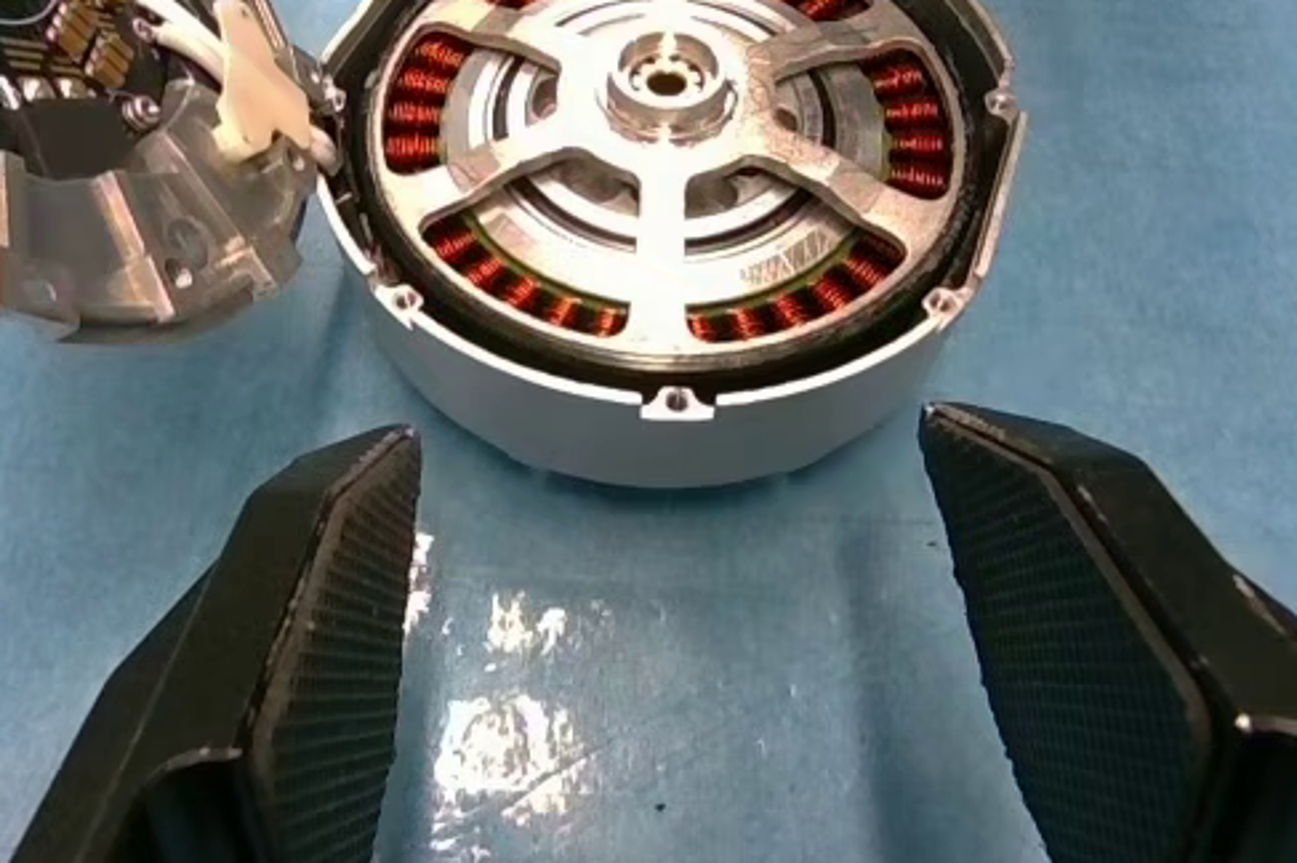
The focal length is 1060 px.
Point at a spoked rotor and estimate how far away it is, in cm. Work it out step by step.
Position in the image: (667, 169)
Edges: (339, 173), (1010, 185)
Size in the image = √((1010 − 339)² + (185 − 173)²) = 671 px
True size ≈ 8.0 cm
Distance = focal length × true size / size in the image = 1060 × 8.0 / 671 = 12.6 cm
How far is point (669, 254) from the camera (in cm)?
12.4
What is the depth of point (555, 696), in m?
0.126
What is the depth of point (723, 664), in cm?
13.0
